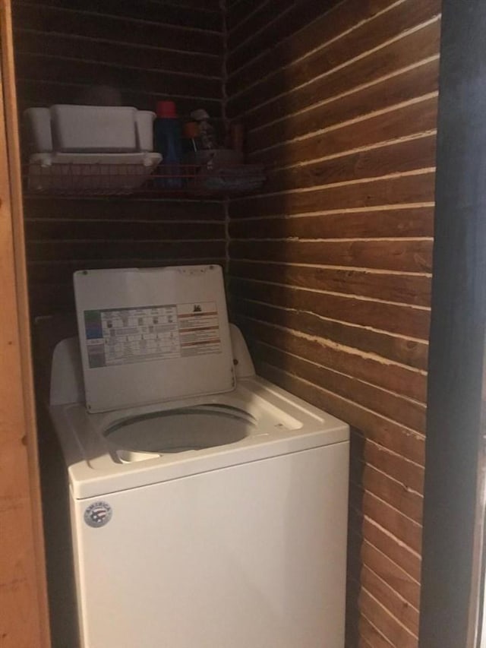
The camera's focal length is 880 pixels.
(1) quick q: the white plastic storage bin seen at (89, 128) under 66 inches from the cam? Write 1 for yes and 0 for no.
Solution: 0
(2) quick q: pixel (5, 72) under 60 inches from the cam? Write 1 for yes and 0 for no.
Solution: 0
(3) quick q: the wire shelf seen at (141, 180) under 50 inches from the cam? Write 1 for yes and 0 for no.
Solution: 0
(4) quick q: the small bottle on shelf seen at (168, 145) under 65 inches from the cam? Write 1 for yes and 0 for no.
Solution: 0
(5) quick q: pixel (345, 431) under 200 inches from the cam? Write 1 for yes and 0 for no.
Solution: 1
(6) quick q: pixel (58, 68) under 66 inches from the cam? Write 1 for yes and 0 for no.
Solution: 0
